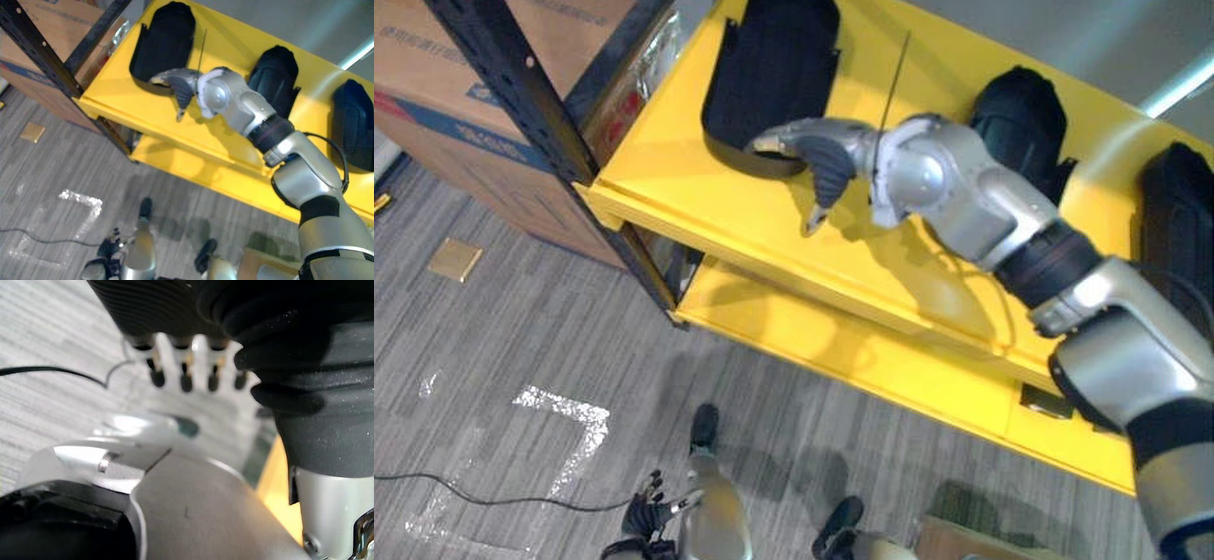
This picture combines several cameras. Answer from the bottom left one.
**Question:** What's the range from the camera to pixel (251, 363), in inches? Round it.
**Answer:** 3 inches.

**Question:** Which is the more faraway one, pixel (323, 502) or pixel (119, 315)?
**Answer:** Pixel (119, 315).

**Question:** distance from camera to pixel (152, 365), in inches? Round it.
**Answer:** 8 inches.

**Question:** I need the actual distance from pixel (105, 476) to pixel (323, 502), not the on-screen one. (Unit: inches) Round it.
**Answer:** 4 inches.

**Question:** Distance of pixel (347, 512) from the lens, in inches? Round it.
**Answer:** 3 inches.

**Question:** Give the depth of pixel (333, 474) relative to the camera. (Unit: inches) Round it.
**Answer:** 3 inches.

